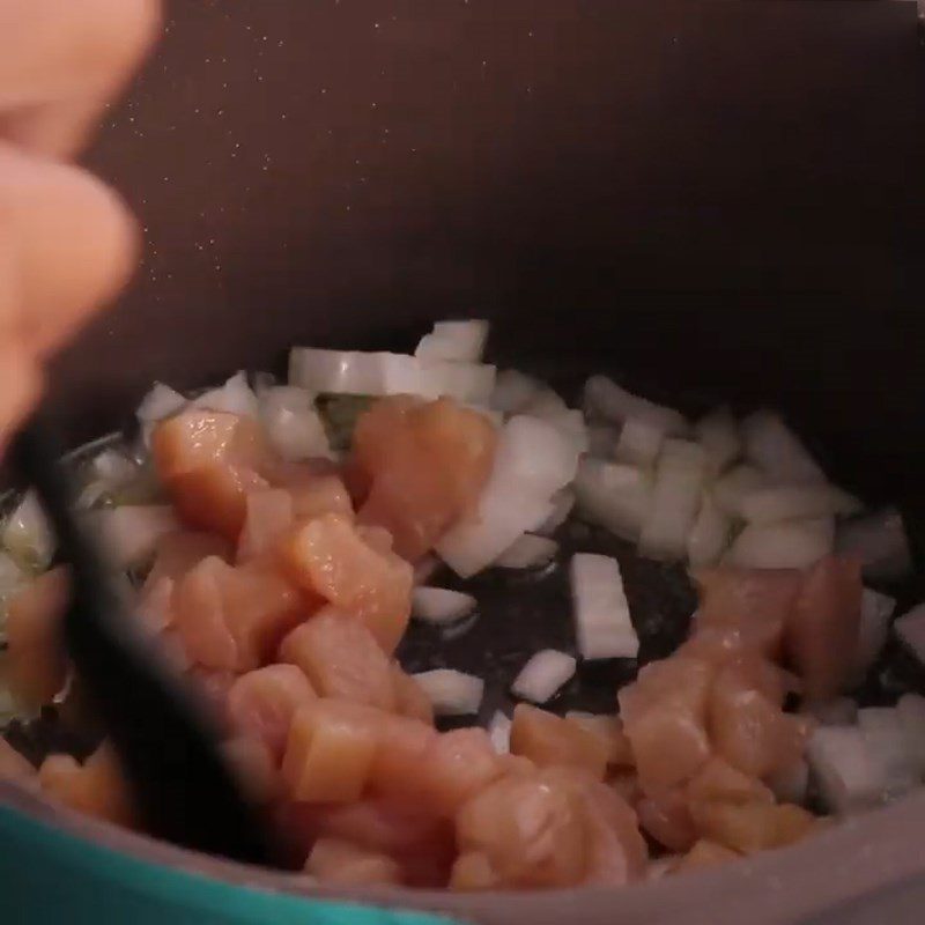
Query: How far back from the lens is the chopped white onion piece at (389, 375)?
(a) 1572 mm
(b) 492 mm
(c) 880 mm
(d) 2809 mm
Result: b
Query: Give me the range from the camera to the diced raw chicken piece at (421, 467).
(a) 872 mm
(b) 459 mm
(c) 241 mm
(d) 127 mm
Result: b
Query: Could you estimate how far the black plastic spatula at (141, 689) is from the camera?
(a) 173 mm
(b) 374 mm
Result: b
Query: Of the spot at (174, 708) and the spot at (511, 265), is the latter farther from the camera?
(a) Yes
(b) No
Result: a
